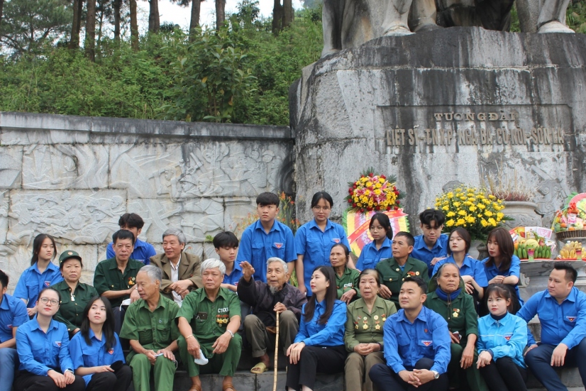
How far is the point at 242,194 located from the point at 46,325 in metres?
4.77

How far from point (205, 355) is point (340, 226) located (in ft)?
6.09

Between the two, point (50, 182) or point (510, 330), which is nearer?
point (510, 330)

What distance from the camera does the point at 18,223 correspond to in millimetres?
9591

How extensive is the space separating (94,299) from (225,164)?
4.62 m

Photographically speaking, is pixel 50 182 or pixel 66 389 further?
pixel 50 182

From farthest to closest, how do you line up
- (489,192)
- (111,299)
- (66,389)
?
(489,192)
(111,299)
(66,389)

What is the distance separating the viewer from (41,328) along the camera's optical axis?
567 cm

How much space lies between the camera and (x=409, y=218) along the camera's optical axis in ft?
28.4

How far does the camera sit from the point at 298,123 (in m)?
9.60

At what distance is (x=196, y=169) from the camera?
10.1 meters

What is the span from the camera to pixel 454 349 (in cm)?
560

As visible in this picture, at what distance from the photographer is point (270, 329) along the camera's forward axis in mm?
6106

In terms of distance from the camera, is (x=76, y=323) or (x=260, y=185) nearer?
(x=76, y=323)

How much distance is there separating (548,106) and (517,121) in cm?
44

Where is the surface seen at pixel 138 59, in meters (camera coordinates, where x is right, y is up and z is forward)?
(-3.30, 2.91, 16.24)

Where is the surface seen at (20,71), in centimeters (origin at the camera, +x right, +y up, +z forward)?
(-582, 265, 1623)

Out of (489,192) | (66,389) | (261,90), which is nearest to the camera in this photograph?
(66,389)

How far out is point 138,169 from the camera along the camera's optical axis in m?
9.95

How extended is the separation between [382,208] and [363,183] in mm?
365

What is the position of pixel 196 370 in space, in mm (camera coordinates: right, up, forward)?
(-730, -1330, 5742)

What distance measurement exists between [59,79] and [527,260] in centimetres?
1017

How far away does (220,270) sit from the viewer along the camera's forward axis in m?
6.03
